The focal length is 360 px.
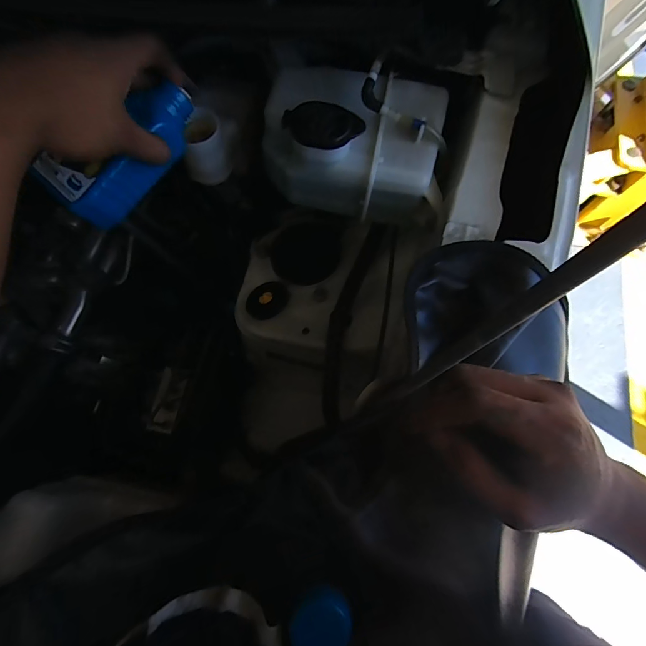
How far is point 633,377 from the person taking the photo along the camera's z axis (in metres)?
1.353

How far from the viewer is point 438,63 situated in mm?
329

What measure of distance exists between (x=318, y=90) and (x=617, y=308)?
1.608 m

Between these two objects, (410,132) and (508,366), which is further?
(410,132)

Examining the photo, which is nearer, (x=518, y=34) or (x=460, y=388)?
(x=460, y=388)

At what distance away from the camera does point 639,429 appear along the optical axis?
1.294m

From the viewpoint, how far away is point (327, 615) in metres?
0.237

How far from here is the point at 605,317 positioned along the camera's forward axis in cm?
144.6

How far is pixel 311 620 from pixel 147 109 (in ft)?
1.310

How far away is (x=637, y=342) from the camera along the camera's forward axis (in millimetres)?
1388

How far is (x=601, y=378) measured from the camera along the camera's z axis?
135.7 centimetres

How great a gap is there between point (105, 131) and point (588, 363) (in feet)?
5.422

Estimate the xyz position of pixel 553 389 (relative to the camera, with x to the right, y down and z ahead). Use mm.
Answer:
(129, 37, 204)

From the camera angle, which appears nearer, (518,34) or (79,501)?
(518,34)

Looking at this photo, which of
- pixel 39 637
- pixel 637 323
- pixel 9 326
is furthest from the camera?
pixel 637 323

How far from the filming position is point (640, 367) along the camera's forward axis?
1.359m

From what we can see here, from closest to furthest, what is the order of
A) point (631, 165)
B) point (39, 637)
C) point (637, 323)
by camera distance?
point (39, 637) < point (631, 165) < point (637, 323)

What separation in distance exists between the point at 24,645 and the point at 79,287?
0.397 m

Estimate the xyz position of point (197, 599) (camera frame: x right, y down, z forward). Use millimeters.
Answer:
(-88, 194, 255)

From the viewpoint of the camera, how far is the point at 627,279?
4.707 ft

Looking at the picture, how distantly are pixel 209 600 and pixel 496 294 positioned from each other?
0.306 metres

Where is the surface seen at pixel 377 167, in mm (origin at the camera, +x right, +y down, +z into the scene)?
(48, -136, 317)

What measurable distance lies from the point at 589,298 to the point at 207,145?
162.0cm
